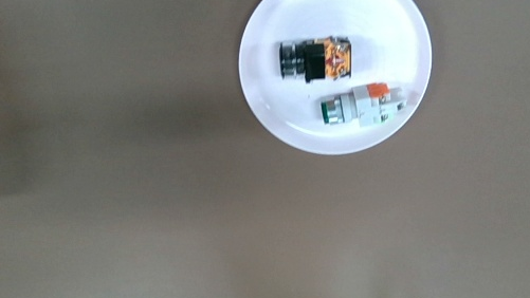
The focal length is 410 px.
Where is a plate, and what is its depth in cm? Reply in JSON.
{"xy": [345, 1], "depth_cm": 37.7}
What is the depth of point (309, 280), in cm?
56.1
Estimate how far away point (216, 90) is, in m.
0.424
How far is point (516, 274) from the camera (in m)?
0.554
